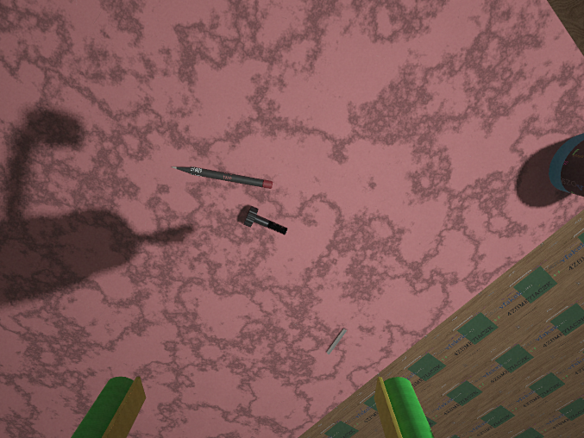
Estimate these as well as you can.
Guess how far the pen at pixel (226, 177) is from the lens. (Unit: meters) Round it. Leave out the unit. 0.31
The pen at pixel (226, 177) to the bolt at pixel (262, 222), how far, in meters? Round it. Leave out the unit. 0.06
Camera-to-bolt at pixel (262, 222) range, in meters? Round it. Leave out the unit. 0.32
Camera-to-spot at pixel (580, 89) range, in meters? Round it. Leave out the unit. 0.30
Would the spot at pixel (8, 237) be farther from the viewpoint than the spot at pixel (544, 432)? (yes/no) No.
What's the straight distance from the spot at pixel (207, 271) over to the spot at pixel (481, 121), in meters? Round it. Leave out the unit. 0.37
